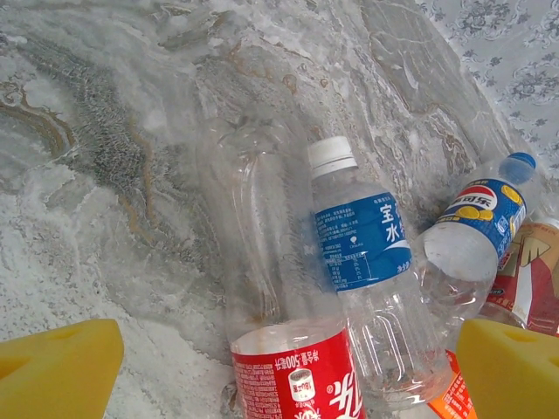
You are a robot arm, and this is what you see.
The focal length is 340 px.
A stop to keep the blue-labelled white-capped bottle @ (362, 244) from being dragged toward the gripper should go on which side of the blue-labelled white-capped bottle @ (362, 244), right or left, in the camera's view?
left
Scrolling through this picture from its upper end, which of the red-labelled bottle @ (297, 375) or the blue-labelled white-capped bottle @ (362, 244) do you come across first?
the blue-labelled white-capped bottle
